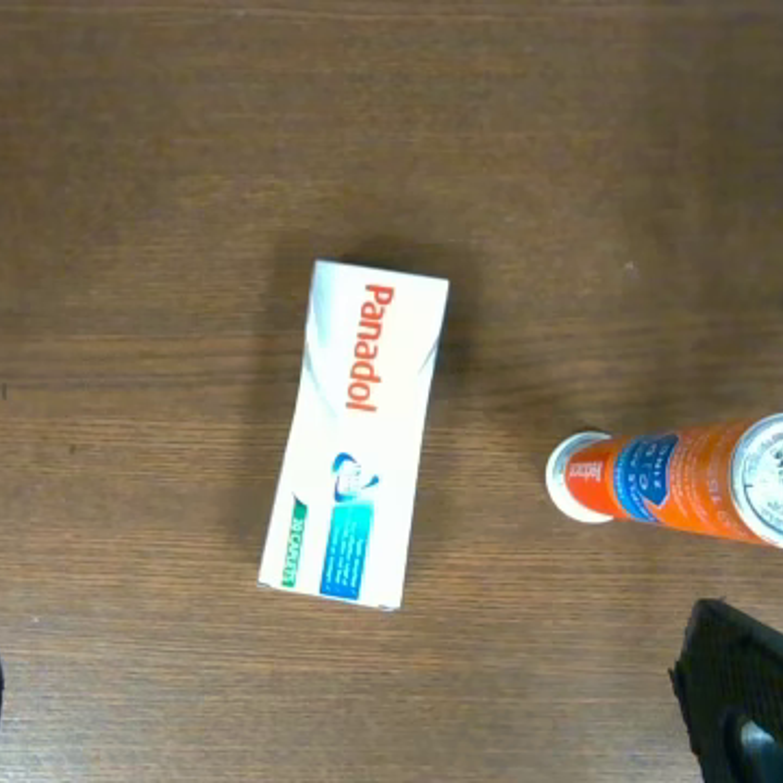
Operator: find the forward offset of the white Panadol box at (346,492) from the fingertips along the gripper's axis
(in cm) Leave out the unit.
Robot: 14
